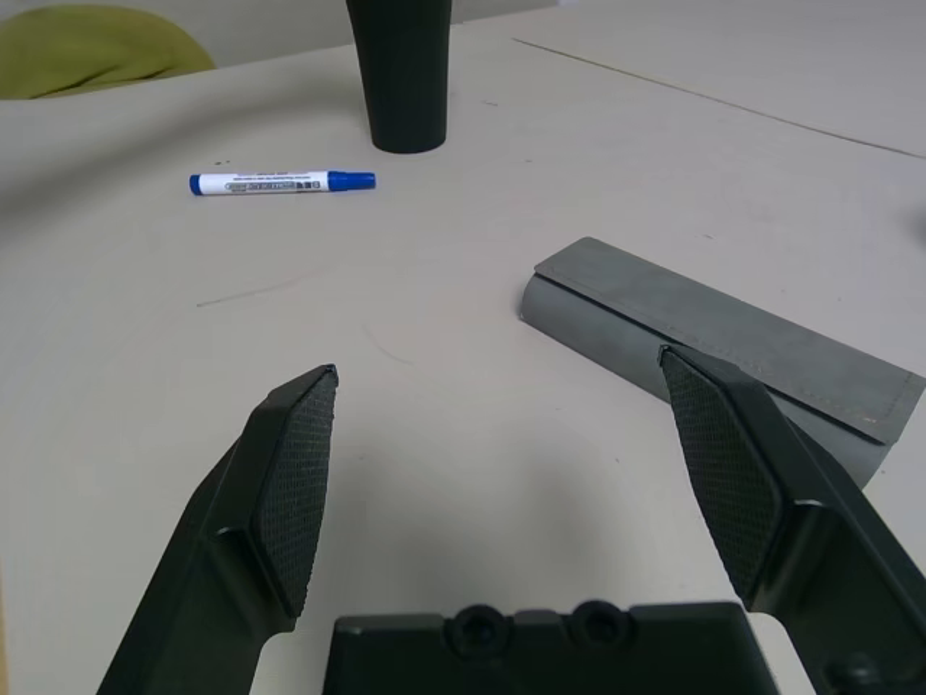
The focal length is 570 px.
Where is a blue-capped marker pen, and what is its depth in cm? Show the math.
Pixel: (284, 181)
Endpoints: (190, 185), (375, 180)
Size in the image = sqrt((375 - 190)**2 + (185 - 180)**2) = 185 px
True size ~ 11.9 cm
Depth = focal length * true size / size in the image = 570 * 11.9 / 185 = 36.7 cm
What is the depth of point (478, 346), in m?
0.268
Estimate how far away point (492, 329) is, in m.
0.277
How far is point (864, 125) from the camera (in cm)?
45.7
